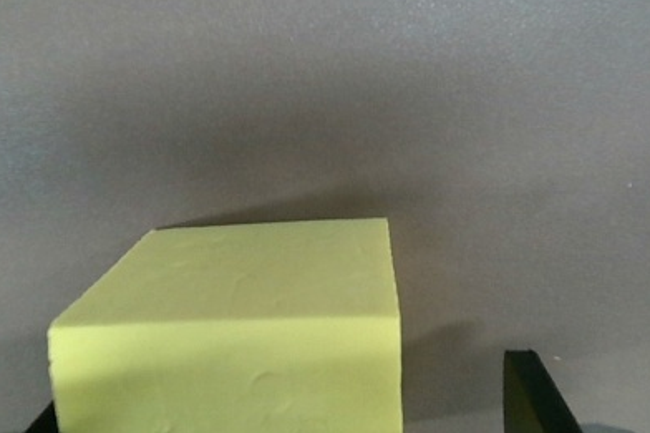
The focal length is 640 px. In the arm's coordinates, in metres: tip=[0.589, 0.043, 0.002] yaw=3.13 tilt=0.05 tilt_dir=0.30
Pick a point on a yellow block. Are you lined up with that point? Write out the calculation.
Yellow block: at (239, 395)
Going straight down, the gripper lands at: (314, 364)
Offset right in the image ≈ -0.007 m
Offset up in the image ≈ 0.023 m, ignoring height (the point only appears below the landing spot because of the viewpoint)
Image right, in the arm's axes = (cos(yaw), sin(yaw)) = (cos(3.13), sin(3.13)) = (-1.000, 0.012)
Image up, in the arm's axes = (-sin(yaw), cos(yaw)) = (-0.012, -1.000)
Move = offset right * image right + offset up * image up = -0.007 * (-1.000, 0.012) + 0.023 * (-0.012, -1.000) = (0.007, -0.023) m
Target = tip + move = (0.589, 0.043) + (0.007, -0.023) = (0.596, 0.020) m
Distance to move = sqrt(0.007^2 + (-0.023)^2) = 0.024 m
Lined up (within 0.02 m)? 0.024 >= 0.02, so no
